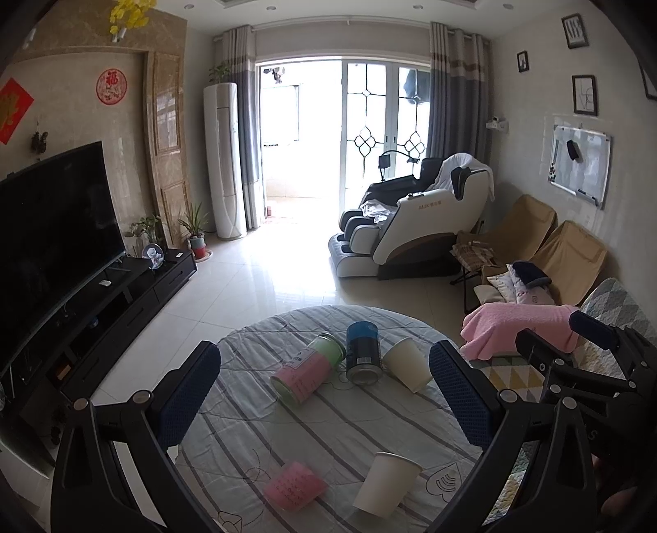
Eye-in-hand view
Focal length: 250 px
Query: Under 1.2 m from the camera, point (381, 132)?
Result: No
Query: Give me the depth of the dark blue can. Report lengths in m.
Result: 0.42
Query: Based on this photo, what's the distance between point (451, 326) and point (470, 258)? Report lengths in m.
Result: 0.51
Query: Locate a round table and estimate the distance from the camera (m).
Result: (255, 426), 0.35 m
